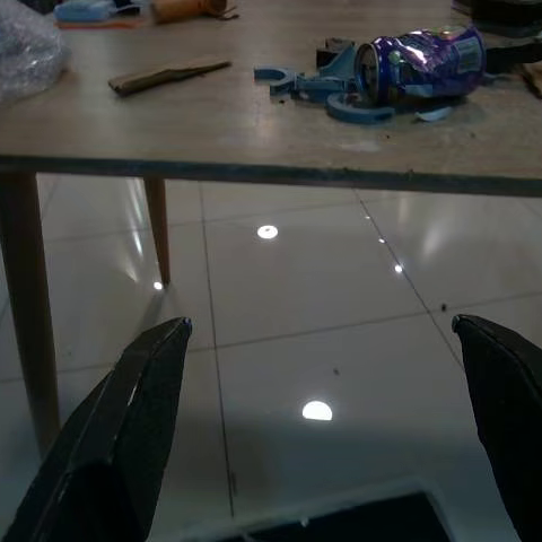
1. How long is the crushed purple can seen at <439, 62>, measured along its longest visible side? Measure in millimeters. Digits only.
115
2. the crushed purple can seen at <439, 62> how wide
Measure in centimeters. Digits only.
6.2
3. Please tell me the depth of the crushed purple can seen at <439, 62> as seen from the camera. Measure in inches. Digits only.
15.8
